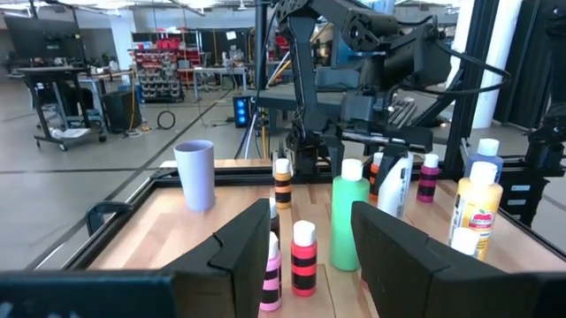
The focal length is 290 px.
Should the robot move its gripper left or right to line up with the green bottle?
right
If we drive the gripper forward 9.7 cm, do the fingertips go past the point where they'd be even with the white cap at [303, 228]?
no
what move in the camera's directions, left/right, up/down and forward/back, gets the green bottle at [350, 185] to where the white cap at [303, 228] is?
left: 6.4 cm / down: 4.9 cm / back: 3.1 cm
